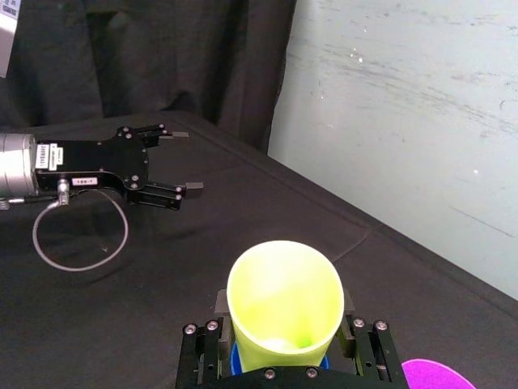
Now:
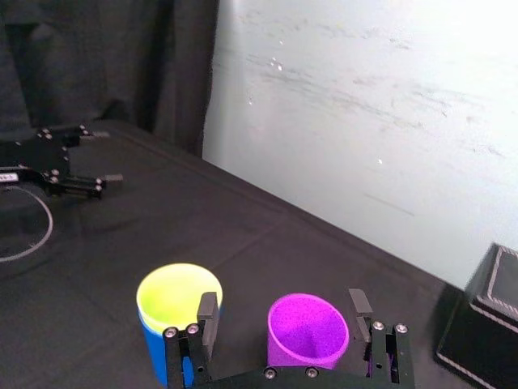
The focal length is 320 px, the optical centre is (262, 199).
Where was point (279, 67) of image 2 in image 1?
[360, 59]
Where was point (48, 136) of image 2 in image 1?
[128, 136]
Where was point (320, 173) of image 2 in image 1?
[398, 178]
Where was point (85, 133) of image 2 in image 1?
[164, 132]
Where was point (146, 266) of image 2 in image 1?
[219, 280]
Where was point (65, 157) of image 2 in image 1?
[145, 161]
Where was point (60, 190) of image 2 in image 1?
[138, 197]
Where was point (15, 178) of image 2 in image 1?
[95, 182]
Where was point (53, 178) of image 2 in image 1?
[133, 185]
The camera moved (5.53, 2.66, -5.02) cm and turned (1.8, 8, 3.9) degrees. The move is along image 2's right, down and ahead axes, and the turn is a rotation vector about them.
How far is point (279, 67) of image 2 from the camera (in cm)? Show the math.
In image 1: (360, 59)
Lens distortion: small
Without the rotation = (360, 59) rotated by (-1.8, -8, -3.9) degrees = (303, 70)
Disparity in x = 303 - 279 = 24 px
Pixels from centre = 303 - 262 = 41 px
Depth = (focal length * move right - pixels from centre * move ahead) / disparity = (320 * 5.53 - 41 * (-5.02)) / 24 = (1769.6 - (-205.82)) / 24 = 1975.42 / 24 = 82.3 cm
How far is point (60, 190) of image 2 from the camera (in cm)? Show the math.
In image 1: (138, 197)
Lens distortion: small
Without the rotation = (138, 197) rotated by (-1.8, -8, -3.9) degrees = (84, 218)
Disparity in y = 218 - 190 = 28 px
Pixels from centre = 218 - 199 = 19 px
Depth = (focal length * move down - pixels from centre * move ahead) / disparity = (320 * 2.66 - 19 * (-5.02)) / 28 = (851.2 - (-95.38)) / 28 = 946.58 / 28 = 33.8 cm
